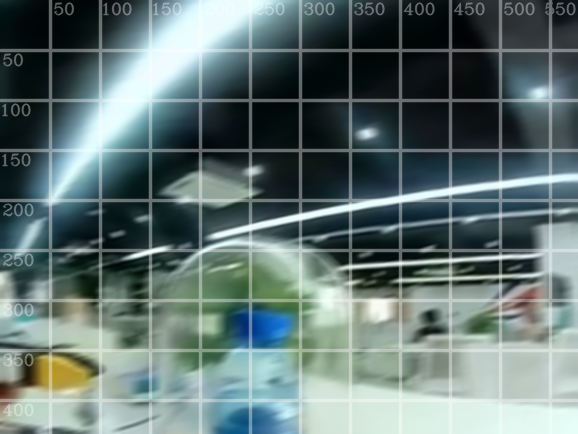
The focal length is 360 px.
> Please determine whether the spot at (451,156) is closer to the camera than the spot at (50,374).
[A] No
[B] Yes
A
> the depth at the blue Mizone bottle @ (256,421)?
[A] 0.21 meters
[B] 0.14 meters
A
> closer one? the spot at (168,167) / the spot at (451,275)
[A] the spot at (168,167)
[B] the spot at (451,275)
A
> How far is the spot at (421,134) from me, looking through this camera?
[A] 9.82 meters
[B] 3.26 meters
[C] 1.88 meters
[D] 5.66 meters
B
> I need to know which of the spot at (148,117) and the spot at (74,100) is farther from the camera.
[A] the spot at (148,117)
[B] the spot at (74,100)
A
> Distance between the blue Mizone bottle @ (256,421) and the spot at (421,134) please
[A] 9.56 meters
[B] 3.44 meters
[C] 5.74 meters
B
